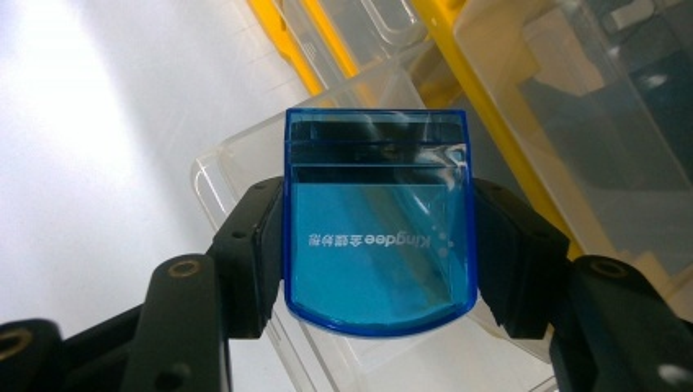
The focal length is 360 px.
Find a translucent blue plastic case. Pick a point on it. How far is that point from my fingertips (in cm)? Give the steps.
Where the fingertips would meet: at (373, 216), depth ≈ 11.2 cm
Translucent blue plastic case: at (381, 255), depth ≈ 8.2 cm
Ahead = object depth - fingertip depth = 8.2 - 11.2 = -3.0 cm
Right of the fingertips ≈ -0.1 cm
Down from the fingertips ≈ 0.7 cm
Total distance = sqrt(ahead^2 + right^2 + down^2) = sqrt((-3.0)^2 + (-0.1)^2 + 0.7^2) = 3.1 cm
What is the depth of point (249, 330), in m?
0.074
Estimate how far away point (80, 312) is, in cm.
27.8
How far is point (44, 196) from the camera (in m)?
0.283
